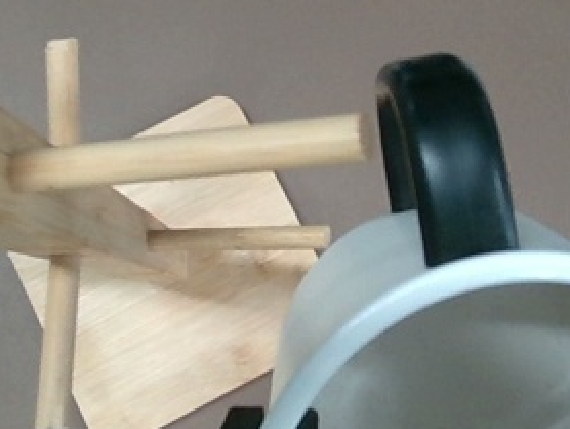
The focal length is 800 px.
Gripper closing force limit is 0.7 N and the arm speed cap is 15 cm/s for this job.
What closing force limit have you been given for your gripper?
The closing force limit is 0.7 N.
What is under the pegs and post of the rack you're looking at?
A flat base with rounded corners is under them.
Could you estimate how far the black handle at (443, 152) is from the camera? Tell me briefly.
Roughly 12.7 cm from the viewpoint.
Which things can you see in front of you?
I can see a white mug with a black handle, a wooden rack with pegs, a plain grey-brown surface, and dark gripper tips at the bottom edge.
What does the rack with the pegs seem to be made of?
It seems to be made of light-coloured wood.
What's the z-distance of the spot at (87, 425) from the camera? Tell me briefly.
Somewhere near 46.3 cm.
